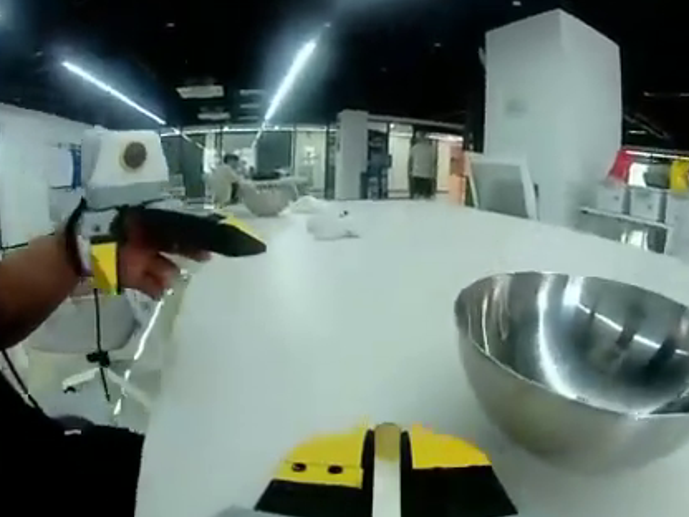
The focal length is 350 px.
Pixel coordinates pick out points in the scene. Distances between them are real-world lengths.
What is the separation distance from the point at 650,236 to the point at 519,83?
1.91m

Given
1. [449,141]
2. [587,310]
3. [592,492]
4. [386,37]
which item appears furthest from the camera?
[449,141]

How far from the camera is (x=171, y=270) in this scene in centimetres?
30.6

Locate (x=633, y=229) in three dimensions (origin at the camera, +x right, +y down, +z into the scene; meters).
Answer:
(2.104, -0.228, 1.918)

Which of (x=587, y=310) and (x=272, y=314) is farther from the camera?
(x=272, y=314)

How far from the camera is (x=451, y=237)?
0.88m

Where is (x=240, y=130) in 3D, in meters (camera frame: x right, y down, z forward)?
(-2.177, -2.608, 6.630)

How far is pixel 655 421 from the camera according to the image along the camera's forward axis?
0.279ft

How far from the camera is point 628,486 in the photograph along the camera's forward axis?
12.4 cm

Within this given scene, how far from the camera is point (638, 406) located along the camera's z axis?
154 millimetres

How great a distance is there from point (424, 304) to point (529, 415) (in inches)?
12.33

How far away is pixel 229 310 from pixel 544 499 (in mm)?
387

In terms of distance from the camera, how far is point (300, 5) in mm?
3034

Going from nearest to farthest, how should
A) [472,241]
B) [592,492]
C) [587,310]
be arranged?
1. [592,492]
2. [587,310]
3. [472,241]

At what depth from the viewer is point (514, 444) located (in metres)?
0.19

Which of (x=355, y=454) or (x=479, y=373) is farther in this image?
(x=479, y=373)

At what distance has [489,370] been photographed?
14.6 centimetres

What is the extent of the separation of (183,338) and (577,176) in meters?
3.14

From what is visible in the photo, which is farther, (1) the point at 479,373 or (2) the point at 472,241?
(2) the point at 472,241

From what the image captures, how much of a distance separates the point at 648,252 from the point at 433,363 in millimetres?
955

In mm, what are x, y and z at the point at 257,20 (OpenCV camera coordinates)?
(-1114, -2761, 3323)

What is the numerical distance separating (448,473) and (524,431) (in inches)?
3.73

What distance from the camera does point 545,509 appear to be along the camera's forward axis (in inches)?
5.17
